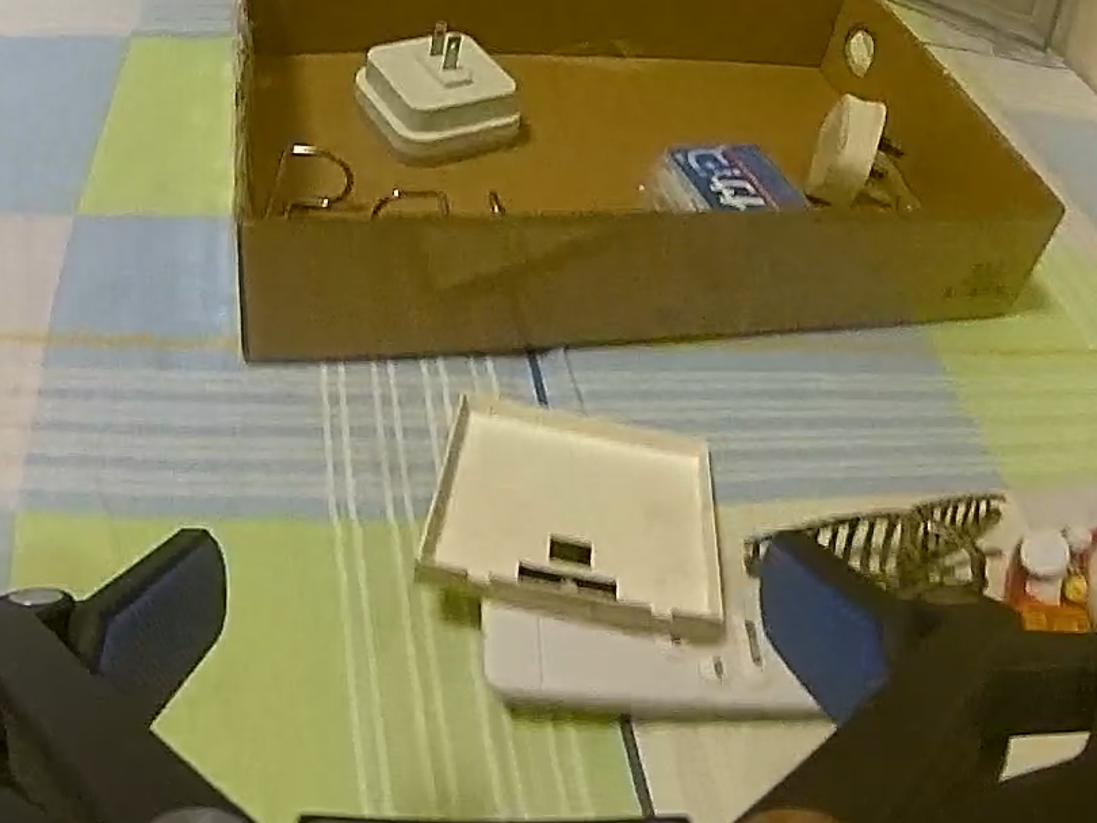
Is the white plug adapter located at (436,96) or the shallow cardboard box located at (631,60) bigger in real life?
The shallow cardboard box.
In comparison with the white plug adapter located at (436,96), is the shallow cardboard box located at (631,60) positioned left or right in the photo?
Right.
